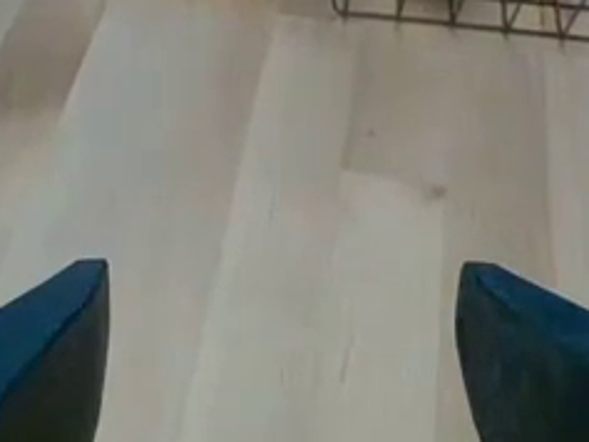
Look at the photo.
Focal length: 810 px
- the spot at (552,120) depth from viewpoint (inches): 16
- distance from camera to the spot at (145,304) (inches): 13
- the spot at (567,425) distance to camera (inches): 3
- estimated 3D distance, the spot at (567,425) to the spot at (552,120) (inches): 13
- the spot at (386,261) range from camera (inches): 14
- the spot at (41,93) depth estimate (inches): 15
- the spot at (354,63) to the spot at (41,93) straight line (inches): 6
